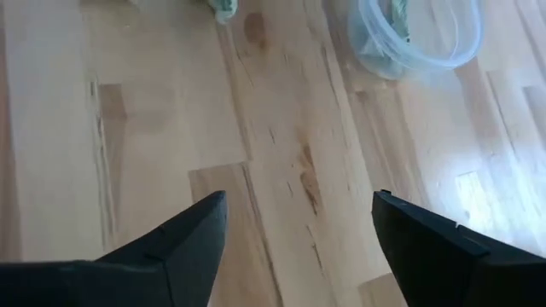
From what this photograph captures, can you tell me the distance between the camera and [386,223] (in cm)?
9.4

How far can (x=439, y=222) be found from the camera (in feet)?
0.251

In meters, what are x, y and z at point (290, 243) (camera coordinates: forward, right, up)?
(0.185, 0.010, -0.060)

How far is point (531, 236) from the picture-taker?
0.254m

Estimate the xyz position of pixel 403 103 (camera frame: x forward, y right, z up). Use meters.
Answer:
(0.242, 0.111, 0.044)

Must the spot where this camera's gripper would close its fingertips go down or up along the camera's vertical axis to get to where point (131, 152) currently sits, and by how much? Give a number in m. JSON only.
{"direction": "up", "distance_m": 0.020}

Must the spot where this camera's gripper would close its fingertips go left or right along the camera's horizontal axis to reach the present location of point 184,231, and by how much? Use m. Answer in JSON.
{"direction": "left", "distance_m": 0.034}

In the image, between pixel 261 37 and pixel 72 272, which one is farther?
pixel 261 37

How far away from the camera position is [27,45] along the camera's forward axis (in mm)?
162

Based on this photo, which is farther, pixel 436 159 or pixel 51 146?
pixel 436 159

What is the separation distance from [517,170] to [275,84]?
253 mm

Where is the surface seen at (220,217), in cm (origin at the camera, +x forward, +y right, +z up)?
(9.5, -1.9, -2.2)

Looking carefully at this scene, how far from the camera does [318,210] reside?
0.645 ft

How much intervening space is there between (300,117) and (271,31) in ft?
0.236

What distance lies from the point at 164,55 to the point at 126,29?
0.029 metres

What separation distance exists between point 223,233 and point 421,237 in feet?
0.212

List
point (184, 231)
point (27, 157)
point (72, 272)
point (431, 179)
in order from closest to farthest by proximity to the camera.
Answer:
point (72, 272) < point (184, 231) < point (27, 157) < point (431, 179)

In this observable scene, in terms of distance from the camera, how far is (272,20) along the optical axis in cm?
21.9

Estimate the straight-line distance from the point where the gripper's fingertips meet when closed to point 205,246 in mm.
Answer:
43

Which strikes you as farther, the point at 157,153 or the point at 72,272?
the point at 157,153

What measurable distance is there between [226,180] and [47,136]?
104 mm

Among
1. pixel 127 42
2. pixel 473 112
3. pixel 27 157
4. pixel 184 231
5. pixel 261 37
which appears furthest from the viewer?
pixel 473 112

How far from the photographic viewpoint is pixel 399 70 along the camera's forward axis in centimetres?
24.0

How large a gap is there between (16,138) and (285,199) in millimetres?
159

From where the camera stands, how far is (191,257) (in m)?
0.072

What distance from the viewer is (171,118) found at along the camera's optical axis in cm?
17.9

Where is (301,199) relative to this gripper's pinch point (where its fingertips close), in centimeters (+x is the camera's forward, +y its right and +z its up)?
(8.5, 0.7, -1.3)
